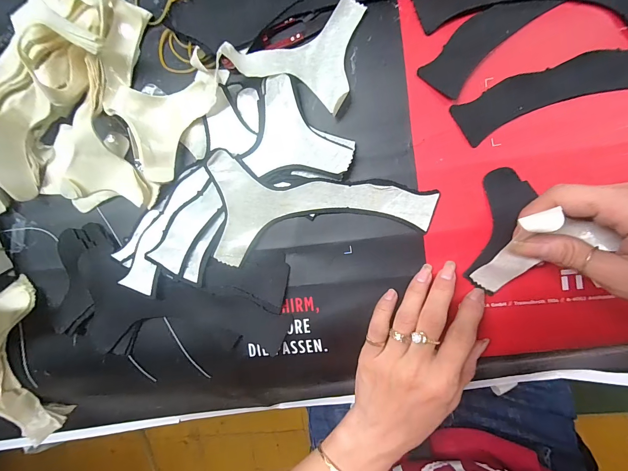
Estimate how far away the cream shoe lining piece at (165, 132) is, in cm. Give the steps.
Edges: (103, 101), (216, 101)
Real size ≈ 9.2 cm
Apparent size = 216 − 103 = 113 px
Focal length ≈ 300 px
Distance = focal length × real size ÷ apparent size = 300 × 9.2 ÷ 113 = 24.4 cm
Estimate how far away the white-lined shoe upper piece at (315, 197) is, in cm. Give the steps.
Edges: (206, 166), (433, 211)
Real size ≈ 19.0 cm
Apparent size = √((433 − 206)² + (211 − 166)²) = 231 px
Distance = focal length × real size ÷ apparent size = 300 × 19.0 ÷ 231 = 24.7 cm
